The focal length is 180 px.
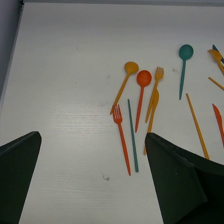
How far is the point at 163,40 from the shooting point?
571 millimetres

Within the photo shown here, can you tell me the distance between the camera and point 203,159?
91mm

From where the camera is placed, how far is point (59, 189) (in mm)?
407

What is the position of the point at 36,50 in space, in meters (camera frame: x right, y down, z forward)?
(-0.225, -0.184, 0.533)

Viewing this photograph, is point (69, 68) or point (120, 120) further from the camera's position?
point (69, 68)

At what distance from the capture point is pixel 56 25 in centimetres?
56.9

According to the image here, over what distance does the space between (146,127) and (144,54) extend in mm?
223

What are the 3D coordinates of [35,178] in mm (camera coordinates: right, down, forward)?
(-179, 156, 411)

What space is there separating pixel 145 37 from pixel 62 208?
0.523 m

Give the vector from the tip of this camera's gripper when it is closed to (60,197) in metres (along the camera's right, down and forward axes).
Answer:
(-0.100, 0.174, 0.253)

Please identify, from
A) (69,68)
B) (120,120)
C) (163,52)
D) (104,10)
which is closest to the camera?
(120,120)

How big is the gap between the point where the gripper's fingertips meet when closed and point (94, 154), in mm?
304

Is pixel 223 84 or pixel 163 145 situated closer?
pixel 163 145

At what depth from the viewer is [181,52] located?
548mm

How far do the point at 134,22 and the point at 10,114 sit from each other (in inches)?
18.30

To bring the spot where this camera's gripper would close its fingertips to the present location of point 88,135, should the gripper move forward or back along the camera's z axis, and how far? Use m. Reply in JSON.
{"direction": "forward", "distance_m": 0.306}

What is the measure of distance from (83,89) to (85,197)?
273 millimetres

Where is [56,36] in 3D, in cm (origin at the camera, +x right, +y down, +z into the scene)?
(-17.1, -23.2, 55.4)

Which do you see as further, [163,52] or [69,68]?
[163,52]

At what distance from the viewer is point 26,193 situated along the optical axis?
0.118 meters

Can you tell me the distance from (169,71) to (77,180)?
386 mm

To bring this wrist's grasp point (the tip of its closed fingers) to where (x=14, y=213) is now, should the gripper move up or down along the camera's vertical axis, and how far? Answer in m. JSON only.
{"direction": "down", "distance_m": 0.040}

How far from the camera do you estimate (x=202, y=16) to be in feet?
2.017

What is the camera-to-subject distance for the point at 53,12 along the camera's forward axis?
588mm

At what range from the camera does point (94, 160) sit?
43.5 centimetres

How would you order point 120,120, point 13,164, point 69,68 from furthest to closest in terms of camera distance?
point 69,68, point 120,120, point 13,164

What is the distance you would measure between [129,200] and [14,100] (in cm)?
38.7
